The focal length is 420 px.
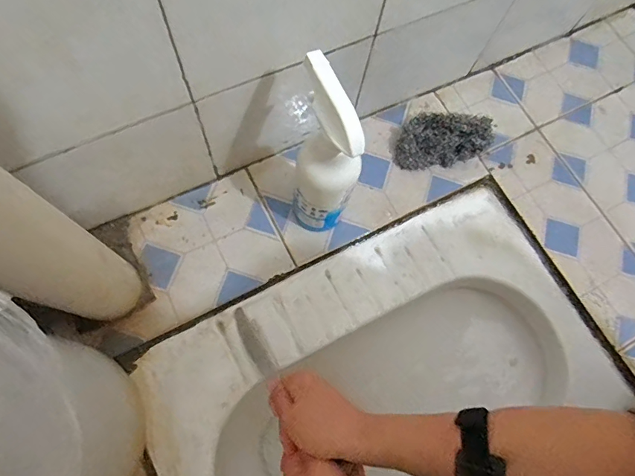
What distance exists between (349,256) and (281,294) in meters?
0.099

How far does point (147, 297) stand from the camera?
49.3 centimetres

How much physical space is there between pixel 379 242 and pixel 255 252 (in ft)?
0.518

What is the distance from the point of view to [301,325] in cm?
50.3

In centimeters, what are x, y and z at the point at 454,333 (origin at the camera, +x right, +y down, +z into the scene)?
(19.0, 13.3, 58.6)

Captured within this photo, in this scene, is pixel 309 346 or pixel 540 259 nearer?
pixel 309 346

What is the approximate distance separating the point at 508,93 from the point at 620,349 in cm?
37.6

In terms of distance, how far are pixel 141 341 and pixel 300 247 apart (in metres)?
0.213

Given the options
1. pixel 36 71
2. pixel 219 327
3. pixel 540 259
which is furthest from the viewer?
pixel 540 259

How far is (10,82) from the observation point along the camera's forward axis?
28.7cm

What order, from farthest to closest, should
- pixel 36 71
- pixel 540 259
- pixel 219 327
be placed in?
pixel 540 259 → pixel 219 327 → pixel 36 71

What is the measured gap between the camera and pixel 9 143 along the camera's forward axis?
32.8 cm

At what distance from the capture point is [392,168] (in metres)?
0.568

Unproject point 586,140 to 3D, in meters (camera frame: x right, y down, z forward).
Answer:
(0.384, -0.139, 0.603)

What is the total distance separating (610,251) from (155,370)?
1.908 ft

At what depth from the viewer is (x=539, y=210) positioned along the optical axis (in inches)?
22.28

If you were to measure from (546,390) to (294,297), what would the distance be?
1.127 feet

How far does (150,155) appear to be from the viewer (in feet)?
1.452

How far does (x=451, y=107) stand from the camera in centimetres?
61.1

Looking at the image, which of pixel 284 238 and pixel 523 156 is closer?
pixel 284 238

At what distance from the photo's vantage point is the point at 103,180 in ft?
1.452

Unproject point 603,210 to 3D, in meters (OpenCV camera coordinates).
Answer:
(0.386, -0.037, 0.571)

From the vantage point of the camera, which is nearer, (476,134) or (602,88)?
(476,134)
